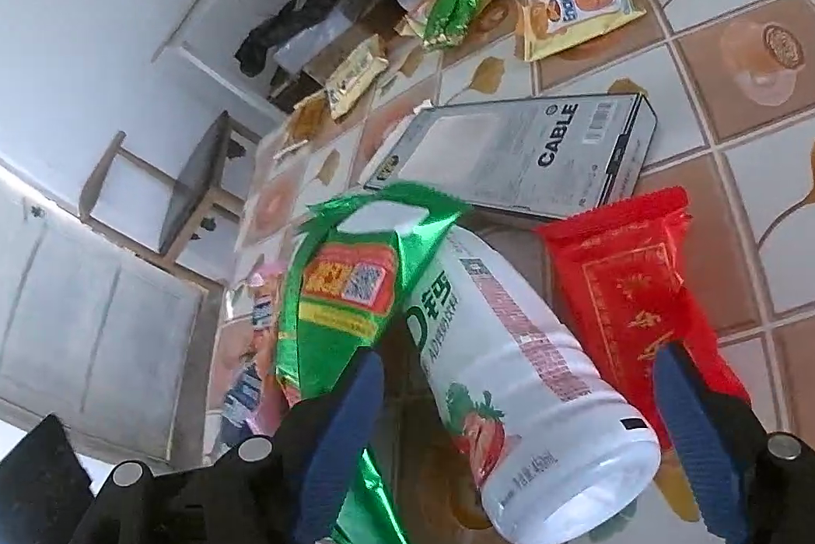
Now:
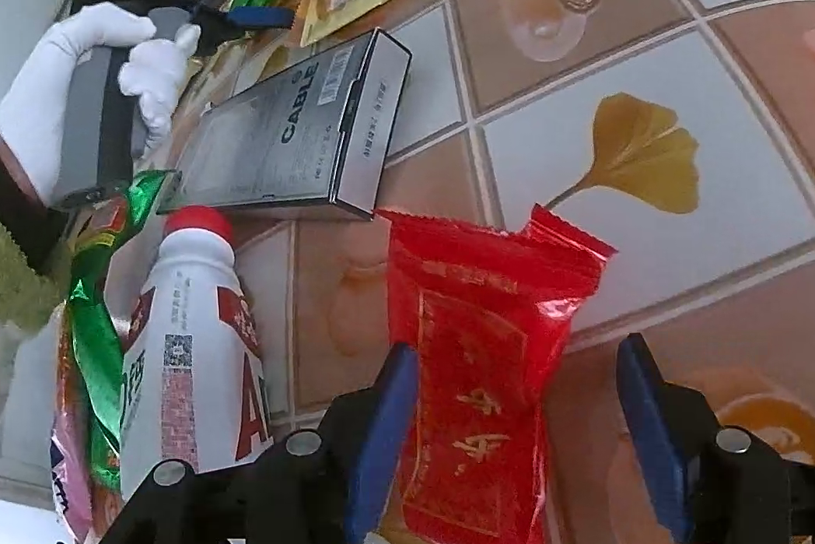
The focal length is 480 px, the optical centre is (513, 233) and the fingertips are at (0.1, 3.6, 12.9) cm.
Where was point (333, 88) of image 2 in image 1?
[598, 133]
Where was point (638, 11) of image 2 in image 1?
out of view
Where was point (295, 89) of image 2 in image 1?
[551, 121]
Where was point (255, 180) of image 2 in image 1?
[506, 191]
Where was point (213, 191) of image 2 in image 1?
[455, 187]
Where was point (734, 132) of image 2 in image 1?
out of view
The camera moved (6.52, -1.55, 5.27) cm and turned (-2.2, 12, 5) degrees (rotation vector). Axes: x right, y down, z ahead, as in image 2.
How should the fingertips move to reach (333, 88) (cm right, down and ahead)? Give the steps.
Match in image 1: (598, 133)
Lens distortion: too large to triangulate
Estimated depth ≈ 18.9 cm
Right of the camera ≈ -7.7 cm
Down from the camera ≈ -6.2 cm
From the fingertips = (right, down, depth) − fingertips = (-7.7, -6.2, 18.9) − (0.1, 3.6, 12.9) = (-7.8, -9.8, 6.0) cm
Between the fingers? no
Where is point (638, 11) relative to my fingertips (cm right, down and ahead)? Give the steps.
Match in image 1: out of view, so can't triangulate
Estimated depth ≈ 17.6 cm
Right of the camera ≈ 5.1 cm
Down from the camera ≈ -9.1 cm
From the fingertips = (right, down, depth) − fingertips = (5.1, -9.1, 17.6) − (0.1, 3.6, 12.9) = (5.0, -12.7, 4.7) cm
Between the fingers? no
